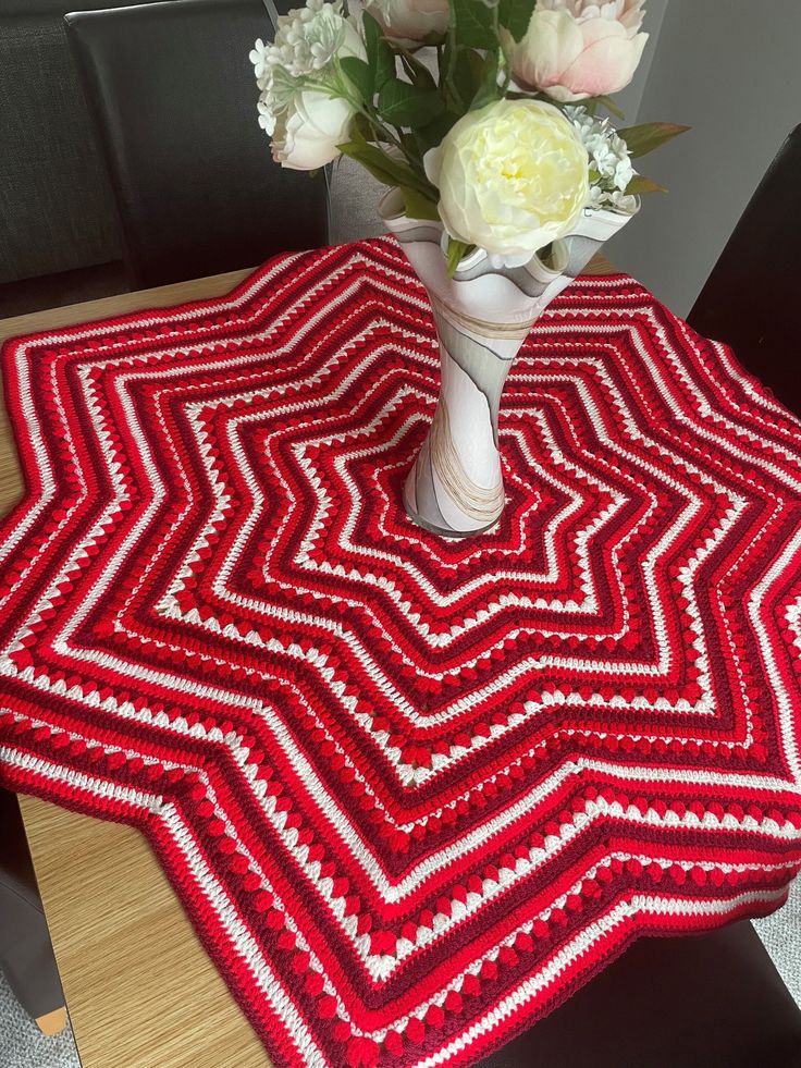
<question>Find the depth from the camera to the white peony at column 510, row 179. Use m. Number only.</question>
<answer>0.760</answer>
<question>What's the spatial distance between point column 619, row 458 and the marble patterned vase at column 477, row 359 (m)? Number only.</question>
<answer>0.321</answer>
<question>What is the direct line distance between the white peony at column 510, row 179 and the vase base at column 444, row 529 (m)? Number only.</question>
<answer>0.421</answer>
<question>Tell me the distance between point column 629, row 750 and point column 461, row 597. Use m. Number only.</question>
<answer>0.208</answer>
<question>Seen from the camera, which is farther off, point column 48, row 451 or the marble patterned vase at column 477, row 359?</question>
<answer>point column 48, row 451</answer>
